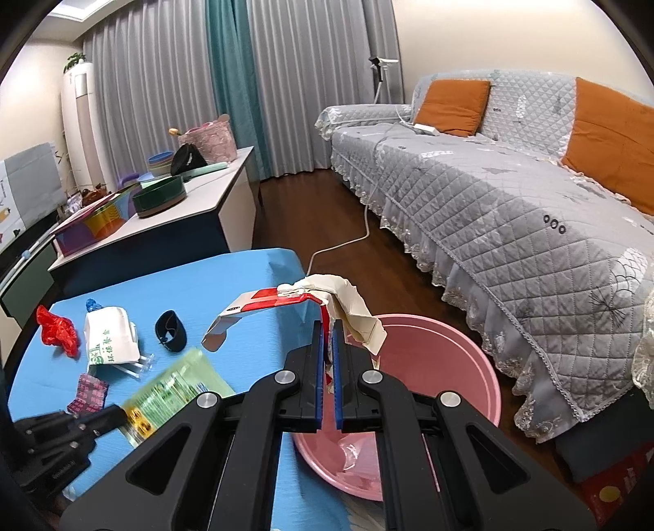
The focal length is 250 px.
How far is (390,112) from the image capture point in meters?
1.556

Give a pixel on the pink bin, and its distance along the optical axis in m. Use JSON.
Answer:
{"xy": [449, 361], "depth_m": 0.313}

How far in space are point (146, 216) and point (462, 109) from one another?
1.437 m

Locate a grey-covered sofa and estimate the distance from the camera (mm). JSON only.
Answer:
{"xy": [490, 204], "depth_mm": 409}

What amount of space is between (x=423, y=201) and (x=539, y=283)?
42.2 cm

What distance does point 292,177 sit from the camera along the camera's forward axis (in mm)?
2146

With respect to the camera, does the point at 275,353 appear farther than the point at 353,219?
No

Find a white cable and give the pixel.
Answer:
(348, 242)

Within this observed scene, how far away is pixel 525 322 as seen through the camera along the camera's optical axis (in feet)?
1.171

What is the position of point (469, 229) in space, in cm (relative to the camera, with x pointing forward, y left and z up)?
(49.6, -32.2, 8.7)

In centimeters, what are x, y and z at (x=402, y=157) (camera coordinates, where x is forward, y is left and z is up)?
(72.5, -24.0, 35.4)

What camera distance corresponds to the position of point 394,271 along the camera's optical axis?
89.2 centimetres

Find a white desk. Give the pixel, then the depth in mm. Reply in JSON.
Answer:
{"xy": [164, 216], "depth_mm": 450}

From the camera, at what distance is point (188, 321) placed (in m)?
0.327

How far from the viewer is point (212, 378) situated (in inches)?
7.91

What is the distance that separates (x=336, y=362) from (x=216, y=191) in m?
0.562

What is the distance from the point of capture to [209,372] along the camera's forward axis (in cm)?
20.3

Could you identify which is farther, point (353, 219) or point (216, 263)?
point (353, 219)

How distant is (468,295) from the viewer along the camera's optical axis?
558 mm

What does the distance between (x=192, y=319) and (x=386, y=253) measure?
31.88 inches

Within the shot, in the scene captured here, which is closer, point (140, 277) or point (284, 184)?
point (140, 277)
